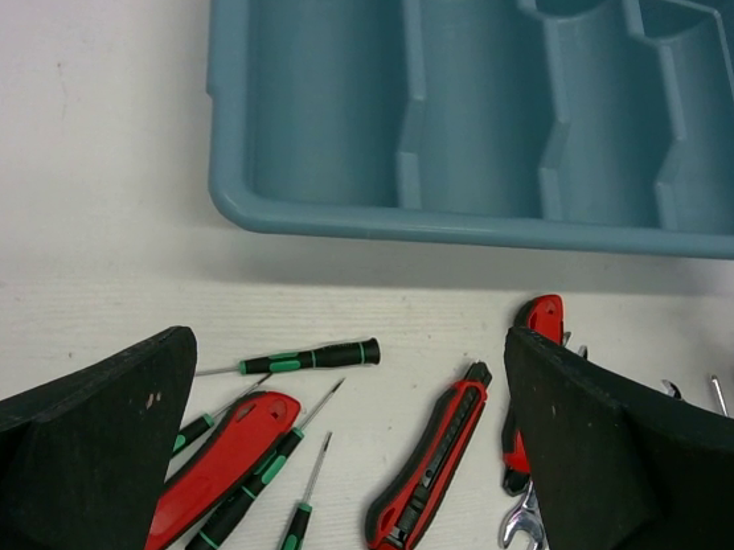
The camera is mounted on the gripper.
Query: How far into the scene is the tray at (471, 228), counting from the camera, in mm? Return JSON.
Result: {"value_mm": 331}
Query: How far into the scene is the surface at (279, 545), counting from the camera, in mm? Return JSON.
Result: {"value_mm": 336}
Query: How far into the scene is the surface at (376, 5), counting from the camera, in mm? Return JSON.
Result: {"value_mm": 420}
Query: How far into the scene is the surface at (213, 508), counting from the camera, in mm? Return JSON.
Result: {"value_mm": 316}
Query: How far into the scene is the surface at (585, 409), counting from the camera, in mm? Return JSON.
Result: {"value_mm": 94}
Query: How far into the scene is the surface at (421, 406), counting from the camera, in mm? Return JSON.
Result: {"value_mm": 388}
